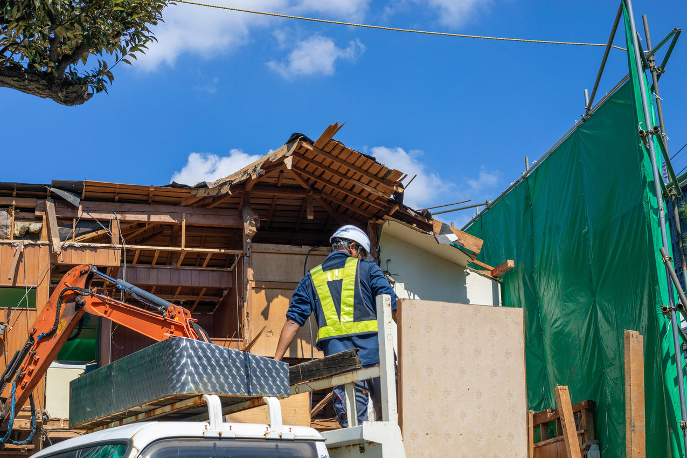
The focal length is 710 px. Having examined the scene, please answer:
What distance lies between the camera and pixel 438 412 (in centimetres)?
409

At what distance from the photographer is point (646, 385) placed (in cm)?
929

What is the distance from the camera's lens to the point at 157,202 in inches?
506

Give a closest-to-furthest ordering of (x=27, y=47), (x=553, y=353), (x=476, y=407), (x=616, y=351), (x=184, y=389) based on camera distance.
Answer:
(x=184, y=389), (x=476, y=407), (x=27, y=47), (x=616, y=351), (x=553, y=353)

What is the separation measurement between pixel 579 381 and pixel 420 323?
8.53m

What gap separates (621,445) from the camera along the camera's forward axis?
33.4ft

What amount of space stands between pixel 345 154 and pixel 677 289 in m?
5.68

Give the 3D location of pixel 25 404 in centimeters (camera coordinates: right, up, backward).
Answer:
(-478, -264, -1053)

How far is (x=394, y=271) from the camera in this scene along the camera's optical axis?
13.4 meters

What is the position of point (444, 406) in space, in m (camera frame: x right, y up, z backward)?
(0.58, -1.02, -4.11)

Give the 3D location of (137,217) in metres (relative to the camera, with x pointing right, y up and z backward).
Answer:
(-3.70, 0.21, -12.67)

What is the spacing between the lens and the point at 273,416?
11.4 feet

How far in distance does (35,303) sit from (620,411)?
30.8 feet

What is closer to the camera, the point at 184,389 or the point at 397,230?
the point at 184,389

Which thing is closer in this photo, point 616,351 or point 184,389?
point 184,389

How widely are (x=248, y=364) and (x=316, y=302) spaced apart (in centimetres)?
254

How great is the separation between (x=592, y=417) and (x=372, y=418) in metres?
7.49

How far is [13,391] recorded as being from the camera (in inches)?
324

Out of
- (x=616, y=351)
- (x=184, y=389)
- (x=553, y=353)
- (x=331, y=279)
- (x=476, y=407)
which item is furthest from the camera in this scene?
(x=553, y=353)

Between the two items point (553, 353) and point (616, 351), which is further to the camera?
point (553, 353)

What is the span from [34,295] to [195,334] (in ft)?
17.1

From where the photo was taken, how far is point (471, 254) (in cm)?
1360

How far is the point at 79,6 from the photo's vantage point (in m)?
8.42
